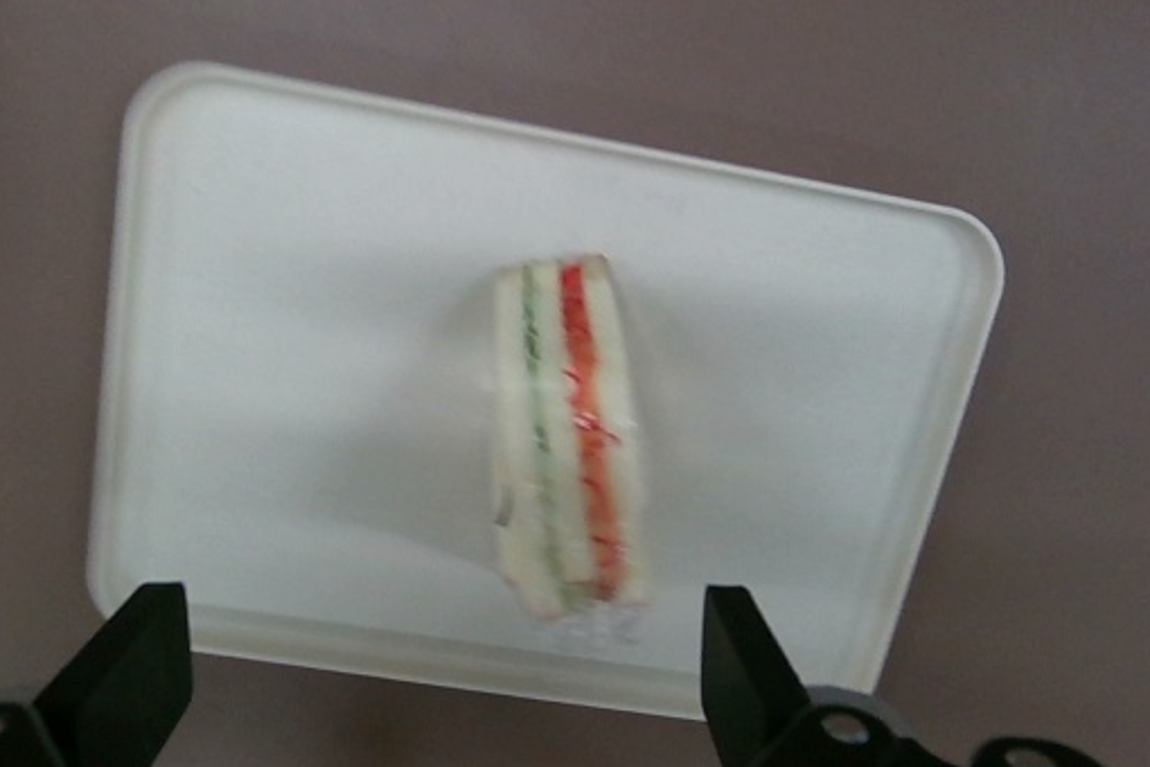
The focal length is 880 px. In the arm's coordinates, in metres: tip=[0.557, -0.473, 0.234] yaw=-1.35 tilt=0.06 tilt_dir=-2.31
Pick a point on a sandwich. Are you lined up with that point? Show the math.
Sandwich: at (564, 436)
Spot straight below the gripper: (470, 326)
Offset right in the image ≈ 0.036 m
Offset up in the image ≈ -0.028 m
Image right, in the arm's axes = (cos(yaw), sin(yaw)) = (cos(-1.35), sin(-1.35)) = (0.219, -0.976)
Image up, in the arm's axes = (-sin(yaw), cos(yaw)) = (0.976, 0.219)
Move = offset right × image right + offset up × image up = 0.036 × (0.219, -0.976) + (-0.028) × (0.976, 0.219) = (-0.019, -0.041) m
Goal = tip + move = (0.557, -0.473) + (-0.019, -0.041) = (0.538, -0.514) m
Distance to move = √((-0.019)² + (-0.041)²) = 0.045 m
Lined up (within 0.02 m)? 0.045 ≥ 0.02, so no
